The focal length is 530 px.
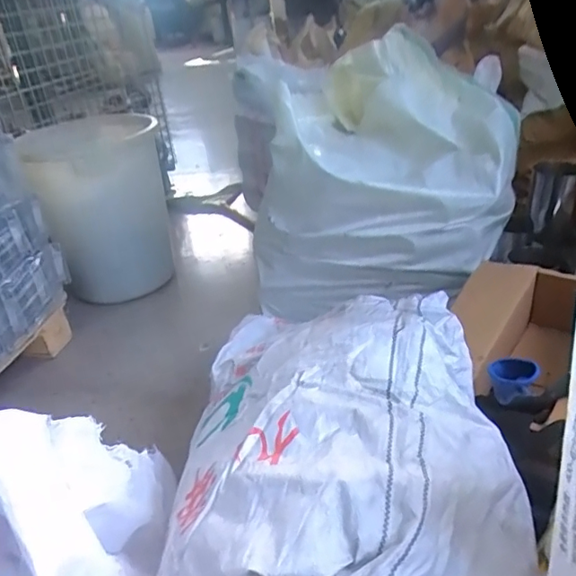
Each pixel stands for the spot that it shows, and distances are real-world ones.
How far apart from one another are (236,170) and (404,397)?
6.454 feet

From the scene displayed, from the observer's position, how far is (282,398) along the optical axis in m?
0.646

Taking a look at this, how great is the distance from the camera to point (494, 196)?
100.4cm

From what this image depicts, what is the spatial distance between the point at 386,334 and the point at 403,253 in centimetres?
40.3

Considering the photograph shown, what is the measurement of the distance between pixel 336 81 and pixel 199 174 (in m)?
1.467

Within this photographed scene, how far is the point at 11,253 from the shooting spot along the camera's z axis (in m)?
1.155

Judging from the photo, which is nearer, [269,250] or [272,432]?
[272,432]

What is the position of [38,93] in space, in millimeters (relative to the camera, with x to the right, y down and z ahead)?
(-843, -656, 1774)

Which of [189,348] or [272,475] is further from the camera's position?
[189,348]

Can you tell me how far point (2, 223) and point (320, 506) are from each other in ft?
3.212

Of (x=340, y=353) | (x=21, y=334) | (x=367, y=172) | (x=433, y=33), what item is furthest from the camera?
(x=433, y=33)

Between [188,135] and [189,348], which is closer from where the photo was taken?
[189,348]

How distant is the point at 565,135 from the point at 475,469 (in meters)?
1.232

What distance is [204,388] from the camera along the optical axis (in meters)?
1.144

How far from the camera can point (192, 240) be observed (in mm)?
2051

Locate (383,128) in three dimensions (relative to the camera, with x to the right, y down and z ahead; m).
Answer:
(0.204, -0.340, 1.122)

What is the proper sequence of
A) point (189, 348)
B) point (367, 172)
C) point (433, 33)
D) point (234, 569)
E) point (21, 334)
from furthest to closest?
1. point (189, 348)
2. point (433, 33)
3. point (21, 334)
4. point (367, 172)
5. point (234, 569)

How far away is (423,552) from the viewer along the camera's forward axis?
18.73 inches

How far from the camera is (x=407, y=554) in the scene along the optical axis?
0.468 m

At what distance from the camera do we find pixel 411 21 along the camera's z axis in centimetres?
156.7

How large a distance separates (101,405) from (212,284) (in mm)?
594

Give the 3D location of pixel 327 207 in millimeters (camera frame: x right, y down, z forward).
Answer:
(78, -160, 1049)

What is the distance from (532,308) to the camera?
0.988 metres
